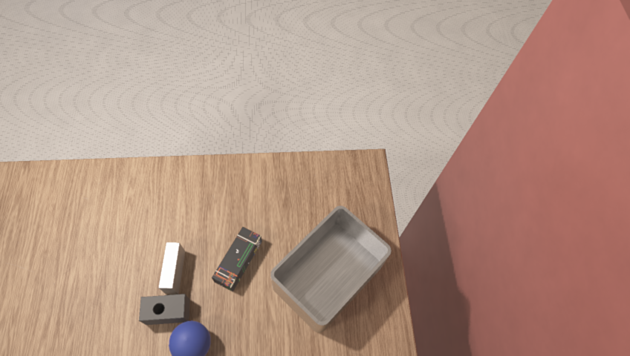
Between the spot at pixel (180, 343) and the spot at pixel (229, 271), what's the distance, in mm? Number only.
120
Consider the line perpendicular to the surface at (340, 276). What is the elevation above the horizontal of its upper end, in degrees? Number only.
90
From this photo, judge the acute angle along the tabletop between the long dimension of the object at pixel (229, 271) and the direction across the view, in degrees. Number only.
64
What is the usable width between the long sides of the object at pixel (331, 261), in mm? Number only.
97
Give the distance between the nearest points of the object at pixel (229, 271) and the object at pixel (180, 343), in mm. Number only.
62
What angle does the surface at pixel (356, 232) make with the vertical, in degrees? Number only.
0
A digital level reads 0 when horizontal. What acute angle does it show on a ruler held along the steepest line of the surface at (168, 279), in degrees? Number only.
0
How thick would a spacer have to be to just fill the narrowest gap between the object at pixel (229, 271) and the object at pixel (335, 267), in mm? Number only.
48
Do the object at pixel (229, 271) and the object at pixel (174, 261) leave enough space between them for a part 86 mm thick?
No
